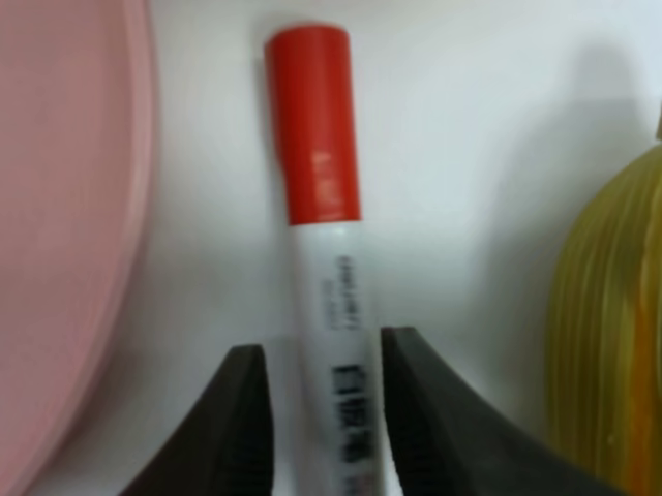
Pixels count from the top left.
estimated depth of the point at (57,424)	13.4 centimeters.
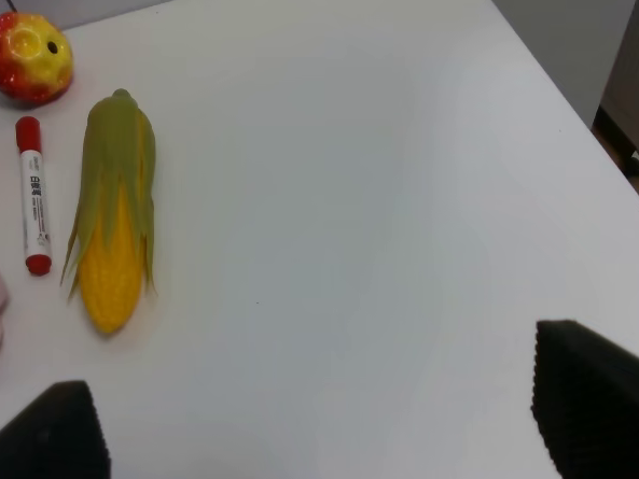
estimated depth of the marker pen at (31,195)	43.8 centimeters.
